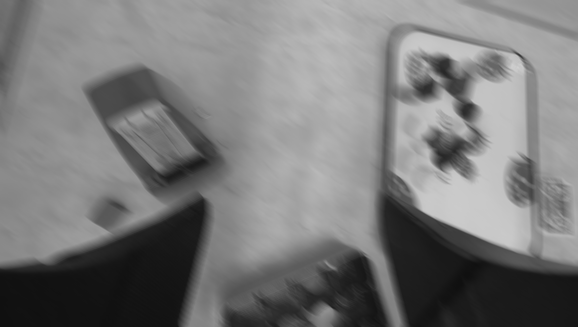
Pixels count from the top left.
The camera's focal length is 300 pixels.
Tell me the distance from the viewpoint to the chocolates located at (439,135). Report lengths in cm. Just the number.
43.4
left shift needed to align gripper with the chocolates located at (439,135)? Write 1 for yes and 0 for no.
0
